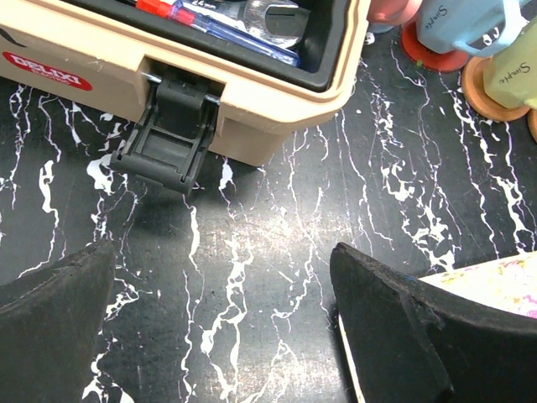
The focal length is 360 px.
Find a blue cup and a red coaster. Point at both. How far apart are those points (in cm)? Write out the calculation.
Blue cup: pixel (455, 21), depth ≈ 36.9 cm
Red coaster: pixel (445, 63), depth ≈ 42.8 cm
Offset in the image plane ≈ 3.2 cm
Depth offset = 42.8 - 36.9 = 5.9 cm
Straight-line distance = √(offset in the image plane² + depth offset²) = √(3.2² + 5.9²) = 6.7 cm
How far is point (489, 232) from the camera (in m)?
0.39
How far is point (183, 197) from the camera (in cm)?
36.6
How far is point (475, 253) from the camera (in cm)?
38.4
